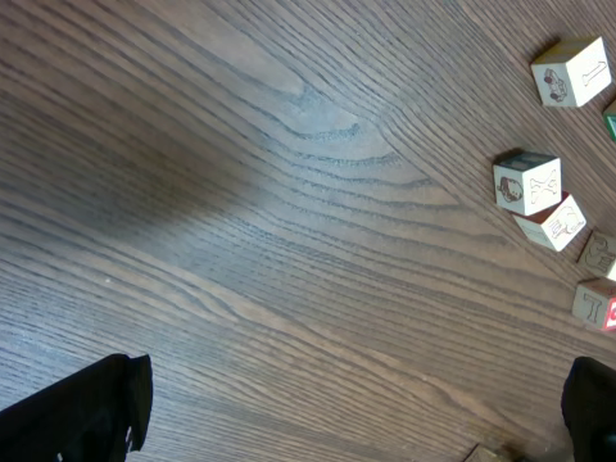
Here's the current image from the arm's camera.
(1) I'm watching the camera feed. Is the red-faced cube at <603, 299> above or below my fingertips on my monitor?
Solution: above
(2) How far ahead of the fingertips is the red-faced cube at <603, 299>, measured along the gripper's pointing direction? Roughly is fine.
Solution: 20 cm
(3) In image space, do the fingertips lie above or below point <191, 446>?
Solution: above
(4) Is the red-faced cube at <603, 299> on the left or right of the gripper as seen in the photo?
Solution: right
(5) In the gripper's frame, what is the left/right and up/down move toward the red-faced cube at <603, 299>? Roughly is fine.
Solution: right: 21 cm; down: 12 cm
